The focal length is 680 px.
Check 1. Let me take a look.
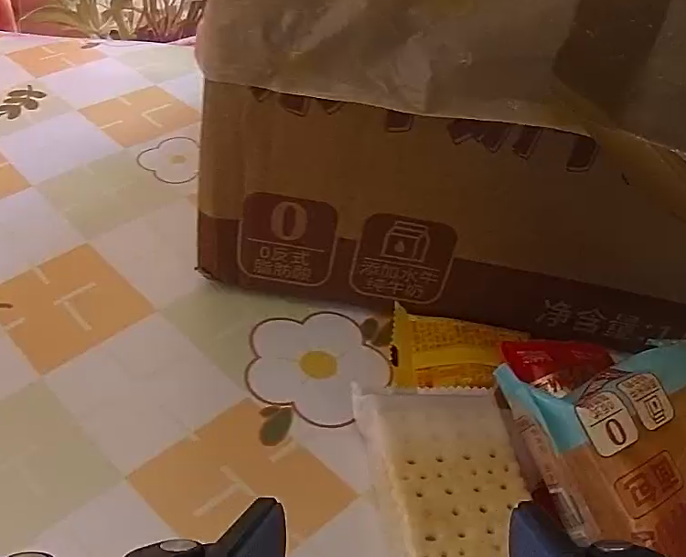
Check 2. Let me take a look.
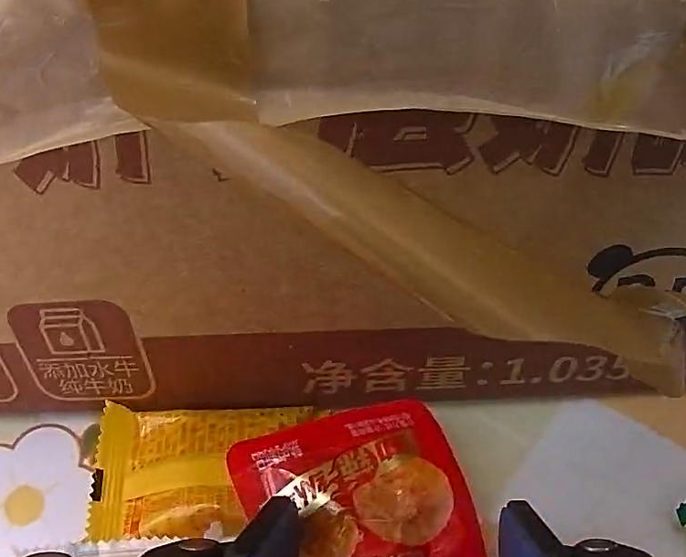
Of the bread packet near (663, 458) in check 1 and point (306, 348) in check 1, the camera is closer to the bread packet near (663, 458) in check 1.
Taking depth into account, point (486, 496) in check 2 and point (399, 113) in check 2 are 11.0 centimeters apart.
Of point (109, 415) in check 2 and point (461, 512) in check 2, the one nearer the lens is point (461, 512) in check 2.
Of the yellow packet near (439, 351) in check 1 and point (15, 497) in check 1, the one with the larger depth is the yellow packet near (439, 351) in check 1.
